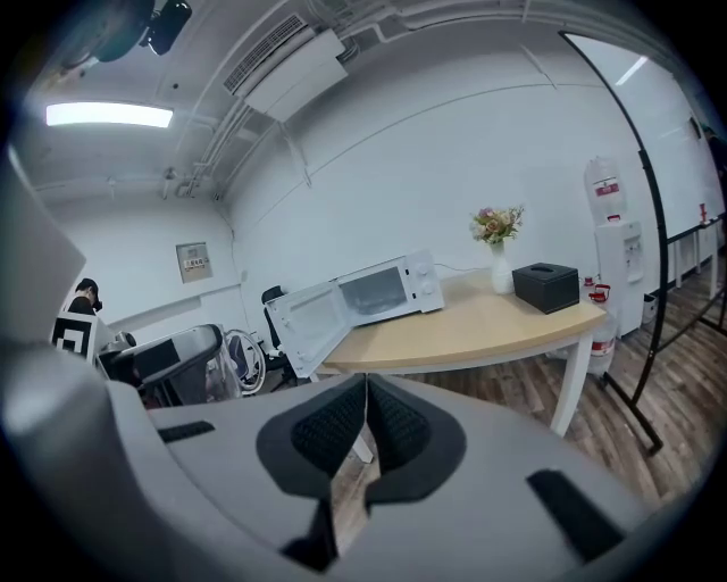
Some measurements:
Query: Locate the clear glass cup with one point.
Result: Clear glass cup not visible.
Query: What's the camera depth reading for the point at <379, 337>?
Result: Around 640mm.
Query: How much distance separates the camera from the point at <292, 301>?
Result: Around 506mm.
